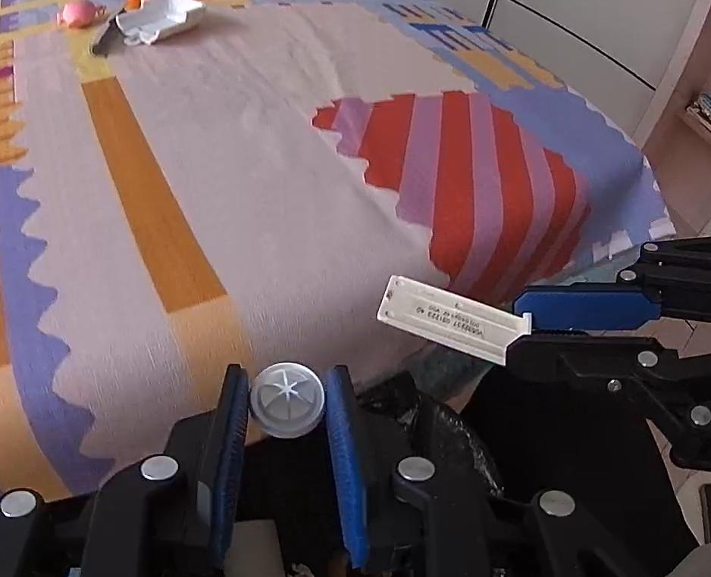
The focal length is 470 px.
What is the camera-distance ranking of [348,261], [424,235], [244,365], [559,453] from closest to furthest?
1. [244,365]
2. [348,261]
3. [424,235]
4. [559,453]

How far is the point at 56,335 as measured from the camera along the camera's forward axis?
146 mm

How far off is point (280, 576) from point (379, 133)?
34.5 cm

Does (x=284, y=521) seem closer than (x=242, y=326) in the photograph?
No

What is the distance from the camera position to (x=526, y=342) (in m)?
0.15

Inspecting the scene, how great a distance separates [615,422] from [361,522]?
15.33 inches

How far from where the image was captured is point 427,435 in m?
0.30

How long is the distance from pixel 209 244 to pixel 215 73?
16.2 cm

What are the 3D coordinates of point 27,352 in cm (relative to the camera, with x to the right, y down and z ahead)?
(-11.8, 2.5, 13.8)

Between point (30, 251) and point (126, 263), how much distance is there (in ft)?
0.15

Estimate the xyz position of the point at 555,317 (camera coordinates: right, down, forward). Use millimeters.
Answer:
(78, 12, 169)

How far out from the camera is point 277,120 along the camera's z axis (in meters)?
0.26

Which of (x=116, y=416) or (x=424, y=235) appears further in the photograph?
(x=424, y=235)

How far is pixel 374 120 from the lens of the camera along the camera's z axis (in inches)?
11.39

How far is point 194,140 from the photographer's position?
23.4cm

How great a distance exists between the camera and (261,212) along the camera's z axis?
212 mm

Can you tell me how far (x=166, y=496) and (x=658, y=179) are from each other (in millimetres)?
2140

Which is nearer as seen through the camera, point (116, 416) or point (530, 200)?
point (116, 416)

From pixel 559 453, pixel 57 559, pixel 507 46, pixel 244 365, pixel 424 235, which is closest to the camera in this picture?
pixel 57 559

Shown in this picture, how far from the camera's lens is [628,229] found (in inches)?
15.25

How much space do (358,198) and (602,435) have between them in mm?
311

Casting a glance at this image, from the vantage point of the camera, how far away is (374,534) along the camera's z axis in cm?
7.1

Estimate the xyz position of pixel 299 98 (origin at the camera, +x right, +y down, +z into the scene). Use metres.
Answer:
(-0.034, -0.124, 0.285)
